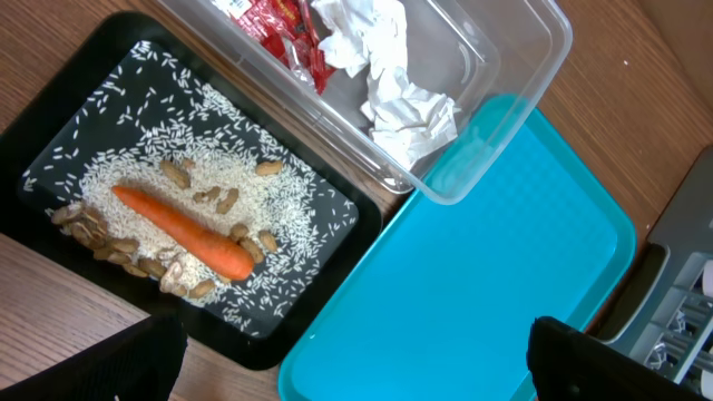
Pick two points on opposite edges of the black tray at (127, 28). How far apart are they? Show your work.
Actual size ~ 28.6 cm
Edge pixels: (40, 94), (311, 319)
Size in the image = sqrt((311 - 40)**2 + (319 - 94)**2) = 352 px
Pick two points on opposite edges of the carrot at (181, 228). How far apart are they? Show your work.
Actual size ~ 13.0 cm
Edge pixels: (118, 186), (249, 273)
Size in the image = sqrt((249 - 118)**2 + (273 - 186)**2) = 157 px
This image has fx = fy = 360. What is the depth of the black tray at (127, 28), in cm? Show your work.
Depth = focal length * actual size / size in the image = 360 * 28.6 / 352 = 29.2 cm
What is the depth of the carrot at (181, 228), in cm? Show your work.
Depth = focal length * actual size / size in the image = 360 * 13.0 / 157 = 29.8 cm
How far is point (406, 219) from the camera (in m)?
0.38
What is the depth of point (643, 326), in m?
0.44
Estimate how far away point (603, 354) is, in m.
0.07
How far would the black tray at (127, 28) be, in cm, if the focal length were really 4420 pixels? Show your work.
Depth = focal length * actual size / size in the image = 4420 * 28.6 / 352 = 359.1 cm
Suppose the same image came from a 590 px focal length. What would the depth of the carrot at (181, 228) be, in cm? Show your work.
Depth = focal length * actual size / size in the image = 590 * 13.0 / 157 = 48.9 cm
